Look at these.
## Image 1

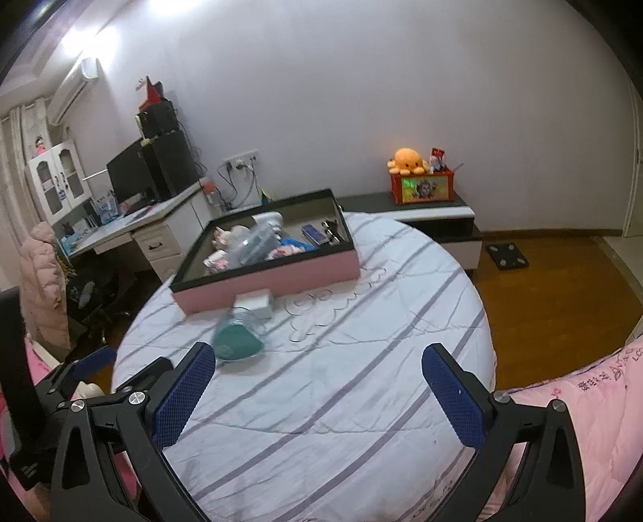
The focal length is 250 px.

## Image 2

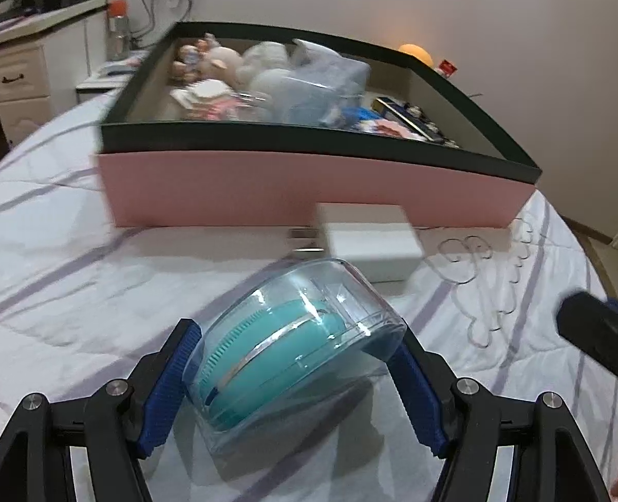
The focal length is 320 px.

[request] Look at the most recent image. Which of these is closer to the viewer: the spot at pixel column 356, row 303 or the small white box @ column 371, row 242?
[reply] spot at pixel column 356, row 303
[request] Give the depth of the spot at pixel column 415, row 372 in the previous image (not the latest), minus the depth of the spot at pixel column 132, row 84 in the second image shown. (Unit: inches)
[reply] 2.5
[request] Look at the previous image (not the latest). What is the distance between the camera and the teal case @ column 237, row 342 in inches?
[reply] 9.9
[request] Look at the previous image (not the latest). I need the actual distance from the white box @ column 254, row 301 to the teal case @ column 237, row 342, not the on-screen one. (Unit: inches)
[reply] 2.9
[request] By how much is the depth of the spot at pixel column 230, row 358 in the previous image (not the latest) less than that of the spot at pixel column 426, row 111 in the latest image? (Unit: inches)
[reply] 2.0
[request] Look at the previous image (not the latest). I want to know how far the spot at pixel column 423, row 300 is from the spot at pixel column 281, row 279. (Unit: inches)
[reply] 7.2
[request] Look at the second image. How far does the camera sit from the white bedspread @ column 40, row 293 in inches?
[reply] 4.2
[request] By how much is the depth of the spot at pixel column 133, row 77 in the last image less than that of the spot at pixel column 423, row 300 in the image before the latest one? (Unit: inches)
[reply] 5.1
